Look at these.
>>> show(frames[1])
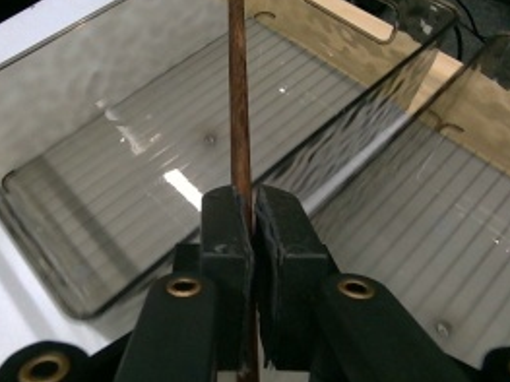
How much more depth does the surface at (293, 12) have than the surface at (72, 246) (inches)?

3.6 inches

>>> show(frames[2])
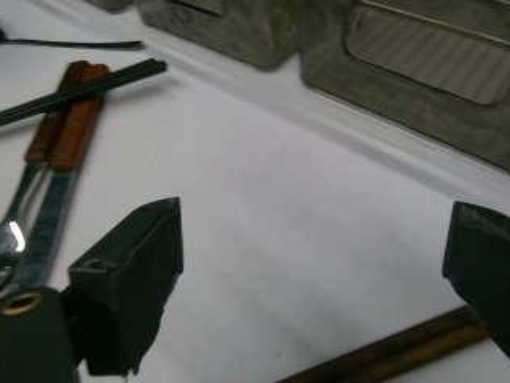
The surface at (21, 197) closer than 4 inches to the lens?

nope

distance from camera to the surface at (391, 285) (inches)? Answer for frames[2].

5.5 inches

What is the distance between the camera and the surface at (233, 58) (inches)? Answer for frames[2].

10.1 inches

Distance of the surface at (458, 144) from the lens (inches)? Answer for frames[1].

11.8 inches

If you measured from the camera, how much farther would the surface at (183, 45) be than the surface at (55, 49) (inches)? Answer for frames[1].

3.2 inches

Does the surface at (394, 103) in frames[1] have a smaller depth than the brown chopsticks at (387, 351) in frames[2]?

nope

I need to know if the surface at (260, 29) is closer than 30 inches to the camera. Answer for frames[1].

yep

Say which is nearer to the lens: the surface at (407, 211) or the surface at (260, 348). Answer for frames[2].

the surface at (260, 348)

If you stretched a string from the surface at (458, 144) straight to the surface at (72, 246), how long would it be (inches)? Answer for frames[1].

10.2 inches

